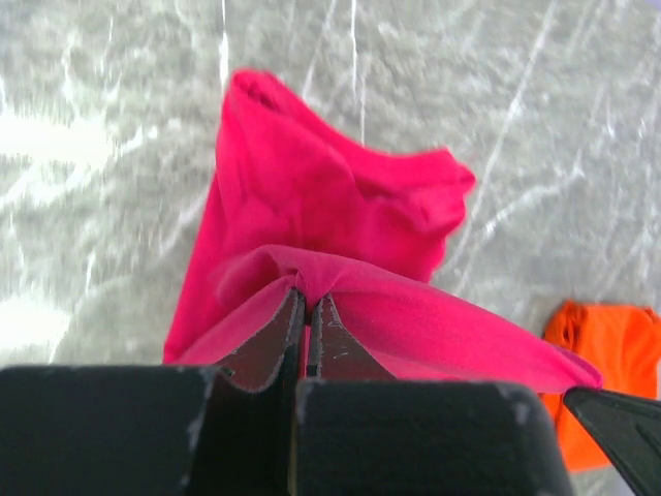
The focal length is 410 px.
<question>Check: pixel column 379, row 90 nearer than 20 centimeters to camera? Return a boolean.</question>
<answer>False</answer>
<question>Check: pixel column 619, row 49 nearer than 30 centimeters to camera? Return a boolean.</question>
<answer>False</answer>
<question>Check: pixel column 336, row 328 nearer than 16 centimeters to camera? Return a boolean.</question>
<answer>True</answer>
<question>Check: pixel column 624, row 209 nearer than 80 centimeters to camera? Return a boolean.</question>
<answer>True</answer>
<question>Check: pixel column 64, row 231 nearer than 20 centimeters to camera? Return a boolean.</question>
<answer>False</answer>
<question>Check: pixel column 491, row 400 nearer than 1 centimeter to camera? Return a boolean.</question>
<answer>False</answer>
